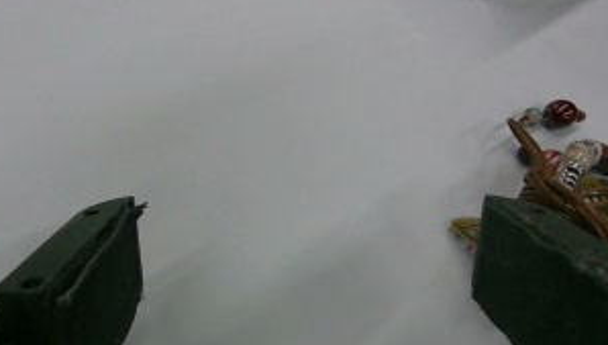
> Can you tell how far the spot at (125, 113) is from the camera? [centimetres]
Close to 13.4 centimetres.
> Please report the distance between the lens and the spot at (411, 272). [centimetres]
The depth is 12.5 centimetres.
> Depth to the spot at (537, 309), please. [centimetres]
7.8 centimetres.
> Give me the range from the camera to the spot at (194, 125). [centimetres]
Approximately 13.6 centimetres.
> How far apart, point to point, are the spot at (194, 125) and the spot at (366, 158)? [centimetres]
About 5.4 centimetres.
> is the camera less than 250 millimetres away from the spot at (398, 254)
Yes
